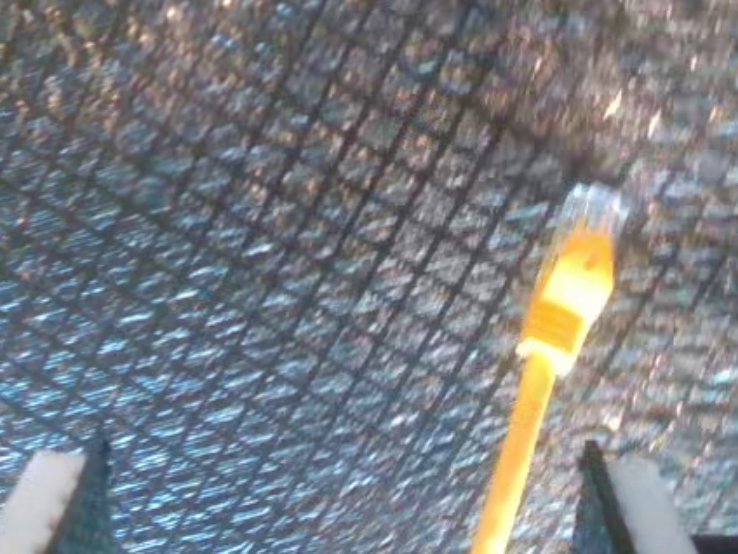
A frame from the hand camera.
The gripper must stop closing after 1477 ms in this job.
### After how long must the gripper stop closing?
1477 ms

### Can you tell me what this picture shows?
A yellow-orange cable with a clear plug on its end is seen against a shiny, textured surface, with gripper jaws at the bottom corners.

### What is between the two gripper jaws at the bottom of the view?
A yellow-orange cable

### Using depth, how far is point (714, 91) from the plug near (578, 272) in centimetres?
4.7

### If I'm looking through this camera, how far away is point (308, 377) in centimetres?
23.5

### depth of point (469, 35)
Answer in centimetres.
21.6

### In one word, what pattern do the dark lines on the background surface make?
Grid

